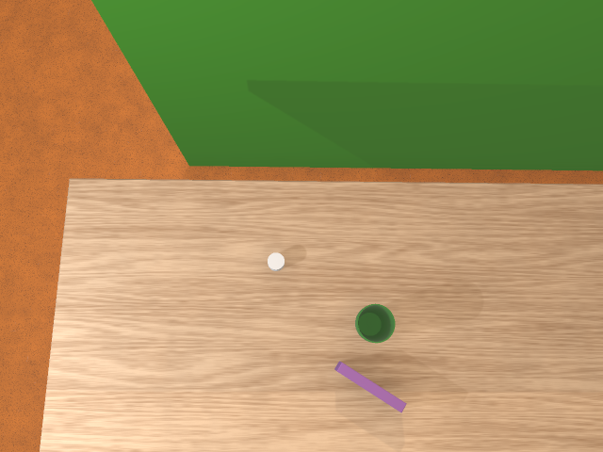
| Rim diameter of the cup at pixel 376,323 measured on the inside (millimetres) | 45 mm |
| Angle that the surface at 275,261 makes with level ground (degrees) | 0 degrees |
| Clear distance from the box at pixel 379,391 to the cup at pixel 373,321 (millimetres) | 38 mm |
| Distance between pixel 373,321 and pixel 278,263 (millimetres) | 149 mm |
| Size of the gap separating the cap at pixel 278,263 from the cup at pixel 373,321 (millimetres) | 117 mm |
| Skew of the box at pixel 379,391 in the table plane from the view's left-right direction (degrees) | 32 degrees |
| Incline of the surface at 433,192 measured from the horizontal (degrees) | 0 degrees |
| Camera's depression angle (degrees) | 77 degrees |
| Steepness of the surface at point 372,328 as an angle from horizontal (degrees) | 1 degree |
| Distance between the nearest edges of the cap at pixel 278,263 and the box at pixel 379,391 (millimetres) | 144 mm |
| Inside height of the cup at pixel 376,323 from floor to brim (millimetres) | 49 mm |
